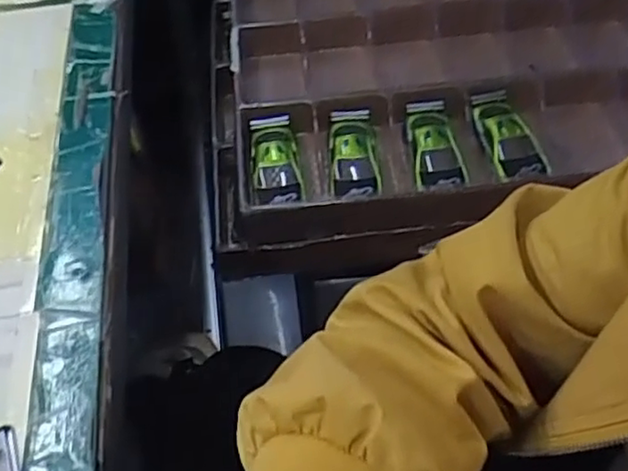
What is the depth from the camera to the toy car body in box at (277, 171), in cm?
68.8
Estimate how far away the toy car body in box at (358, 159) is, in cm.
67.8
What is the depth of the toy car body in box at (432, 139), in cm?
68.2
